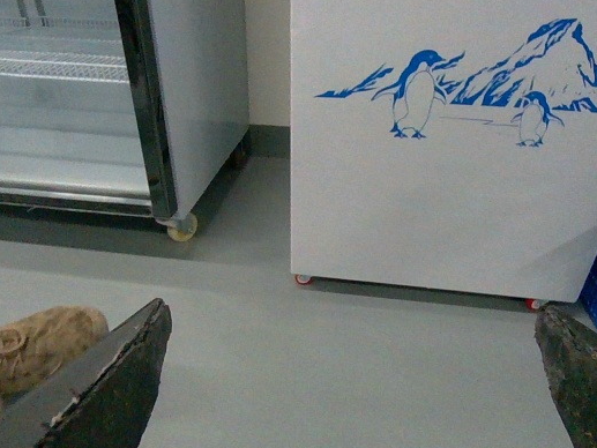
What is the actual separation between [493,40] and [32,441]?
65.9cm

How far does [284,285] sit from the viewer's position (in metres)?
0.88

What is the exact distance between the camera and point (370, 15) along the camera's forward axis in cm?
60.1

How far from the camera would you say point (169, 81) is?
771 millimetres

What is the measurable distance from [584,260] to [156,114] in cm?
74.7

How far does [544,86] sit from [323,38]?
11.99 inches

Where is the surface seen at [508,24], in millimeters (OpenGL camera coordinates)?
(269, 255, -578)

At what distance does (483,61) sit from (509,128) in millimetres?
106

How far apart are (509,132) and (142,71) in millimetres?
557

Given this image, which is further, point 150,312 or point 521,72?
point 521,72

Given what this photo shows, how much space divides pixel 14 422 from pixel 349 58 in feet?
2.08

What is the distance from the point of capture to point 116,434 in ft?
0.26

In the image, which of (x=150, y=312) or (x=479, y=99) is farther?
(x=479, y=99)

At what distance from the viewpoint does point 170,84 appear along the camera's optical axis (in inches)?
30.62

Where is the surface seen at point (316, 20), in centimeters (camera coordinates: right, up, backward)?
(2.5, 27.3, -61.4)

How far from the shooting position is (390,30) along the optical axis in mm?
607

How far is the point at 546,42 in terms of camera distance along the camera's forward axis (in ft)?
1.90

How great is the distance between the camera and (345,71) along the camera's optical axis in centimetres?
64.5

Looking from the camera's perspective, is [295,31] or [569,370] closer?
[569,370]

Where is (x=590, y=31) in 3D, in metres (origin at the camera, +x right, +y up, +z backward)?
(0.369, 0.243, -0.565)

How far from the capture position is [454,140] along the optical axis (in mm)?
670
